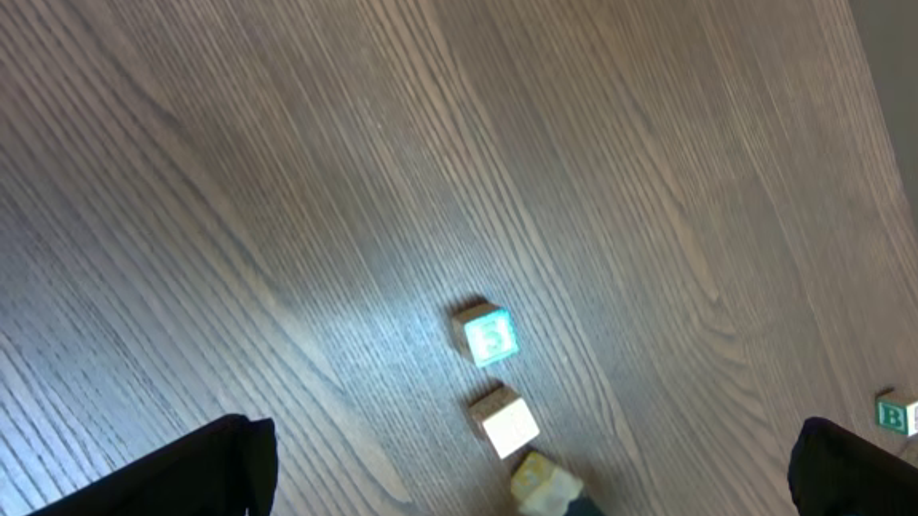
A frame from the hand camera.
Quick check: width of the wooden cube at [502, 414]? Report lengths in inches. Leave out the unit. 1.2
From where this photo was taken, how far away is the wooden cube at [502, 414]? Report lengths in inches. Leave out the unit. 12.9
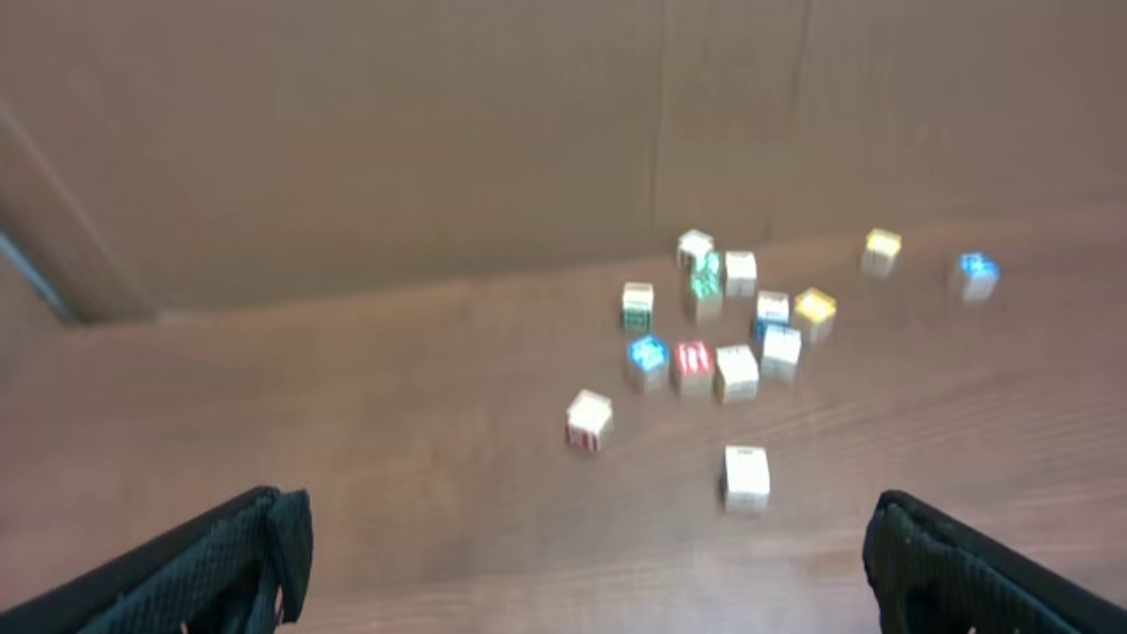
Quick check: width of the whitish cube at [745, 458]? Report lengths in inches. Leave out the unit. 1.3
From where this photo was taken, how far away is the red-faced cube at [694, 368]? Report lengths in inches. Leave out the unit. 20.4
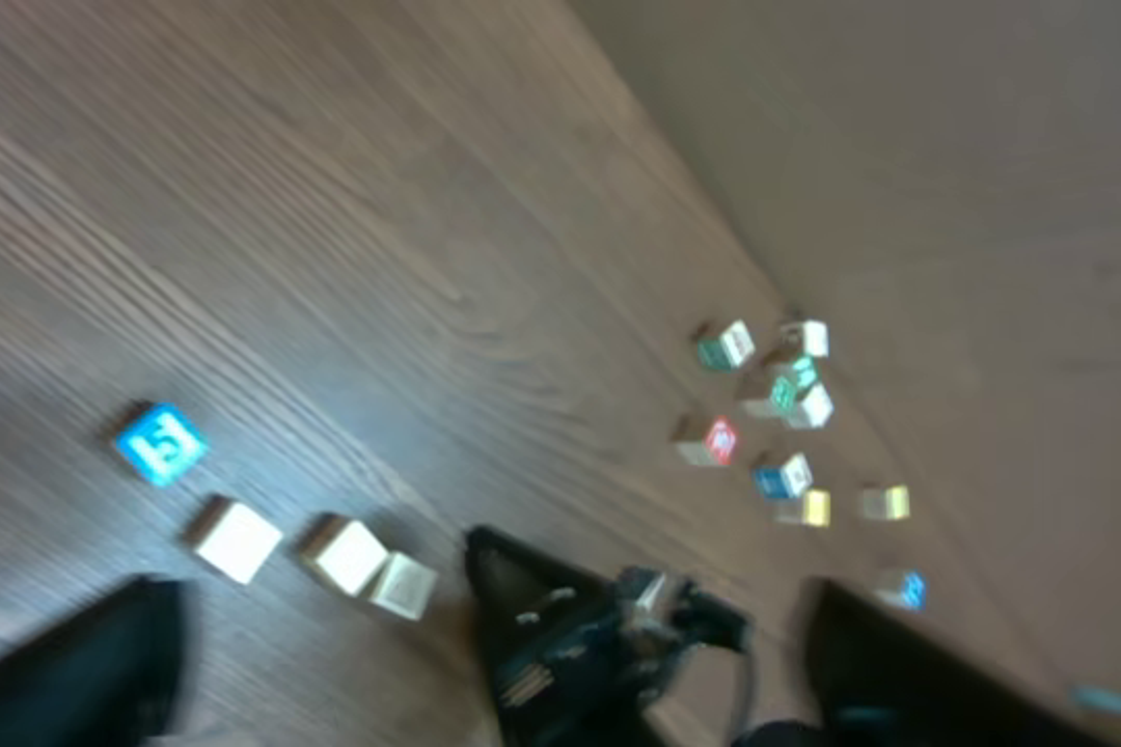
Quick check: width of the blue cube at [162, 447]? Report lengths in inches. Leave out the unit. 1.2
From where this photo was taken, how far away is the blue cube at [162, 447]? Report lengths in inches. Leave out the unit. 12.4
